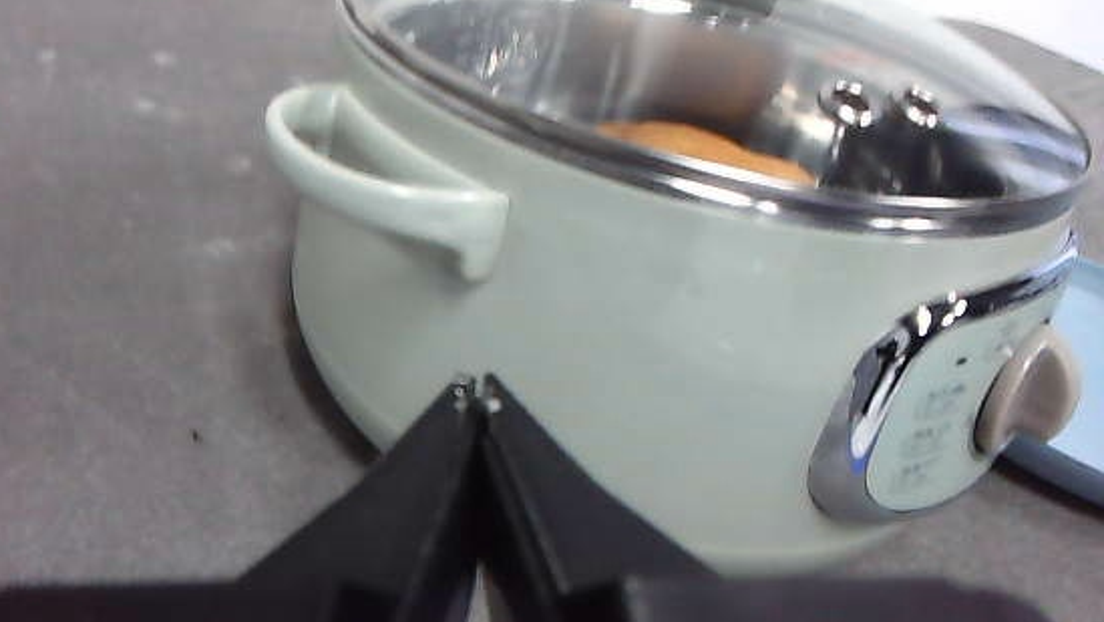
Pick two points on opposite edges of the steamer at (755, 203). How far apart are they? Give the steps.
Real size ≈ 26.4 cm
Edge pixels: (303, 334), (1064, 115)
Apparent size = √((1064 − 303)² + (334 − 115)²) = 792 px
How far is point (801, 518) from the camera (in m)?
0.243
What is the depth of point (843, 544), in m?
0.255
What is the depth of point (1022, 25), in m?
1.176
